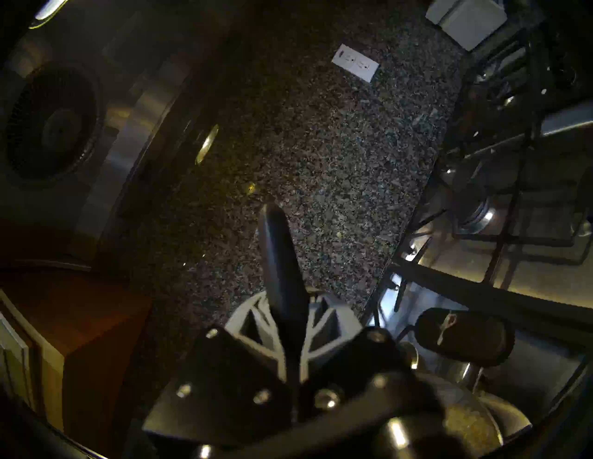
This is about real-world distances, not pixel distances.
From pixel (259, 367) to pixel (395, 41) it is 0.804m.
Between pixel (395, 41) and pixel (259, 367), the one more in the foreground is pixel (259, 367).
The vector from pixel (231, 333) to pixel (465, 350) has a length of 0.154m.
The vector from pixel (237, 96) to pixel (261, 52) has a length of 0.136m.
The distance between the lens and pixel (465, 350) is 0.130m.
